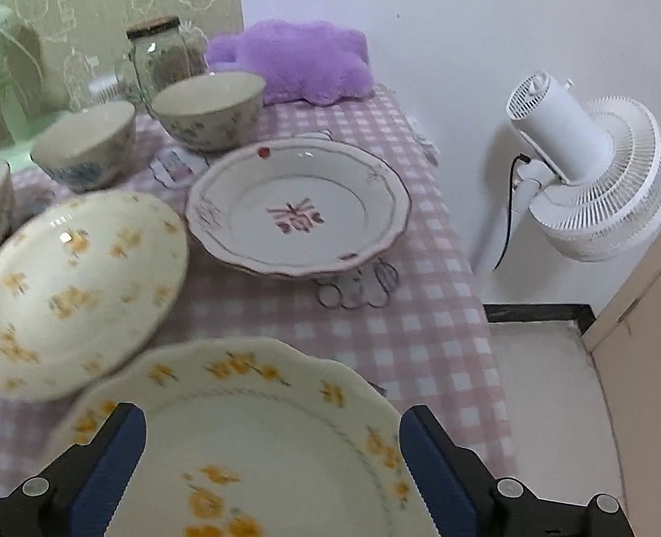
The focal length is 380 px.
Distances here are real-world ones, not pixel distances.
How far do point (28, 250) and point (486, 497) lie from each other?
1.198ft

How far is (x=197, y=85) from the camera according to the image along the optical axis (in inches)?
15.37

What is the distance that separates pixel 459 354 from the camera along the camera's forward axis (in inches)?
9.45

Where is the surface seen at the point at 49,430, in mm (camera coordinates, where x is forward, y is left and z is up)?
(184, 185, -106)

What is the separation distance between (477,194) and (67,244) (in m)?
0.722

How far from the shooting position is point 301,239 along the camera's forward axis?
0.295 m

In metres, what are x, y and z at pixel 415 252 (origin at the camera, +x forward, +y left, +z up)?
(0.299, -0.068, 0.013)

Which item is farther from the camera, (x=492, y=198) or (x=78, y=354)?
(x=492, y=198)

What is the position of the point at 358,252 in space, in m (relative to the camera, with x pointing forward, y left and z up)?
(0.255, -0.019, 0.011)

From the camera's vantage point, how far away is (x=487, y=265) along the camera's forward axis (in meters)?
0.905

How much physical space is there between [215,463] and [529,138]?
0.534 m

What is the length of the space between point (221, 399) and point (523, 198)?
53.6cm

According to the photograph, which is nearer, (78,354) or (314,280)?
(78,354)

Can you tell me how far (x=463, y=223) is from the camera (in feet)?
2.633

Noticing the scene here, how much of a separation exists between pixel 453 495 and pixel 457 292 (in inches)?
8.37

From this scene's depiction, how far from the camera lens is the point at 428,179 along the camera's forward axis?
36.8 cm

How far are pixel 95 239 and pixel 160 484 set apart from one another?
0.727ft

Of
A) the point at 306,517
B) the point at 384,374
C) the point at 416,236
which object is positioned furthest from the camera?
the point at 416,236

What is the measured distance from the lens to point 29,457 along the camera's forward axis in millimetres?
168

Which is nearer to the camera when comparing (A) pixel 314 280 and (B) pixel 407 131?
(A) pixel 314 280

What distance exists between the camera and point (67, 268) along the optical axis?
0.884ft

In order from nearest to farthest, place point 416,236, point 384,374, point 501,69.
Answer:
point 384,374 < point 416,236 < point 501,69

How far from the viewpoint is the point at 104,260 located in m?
0.276
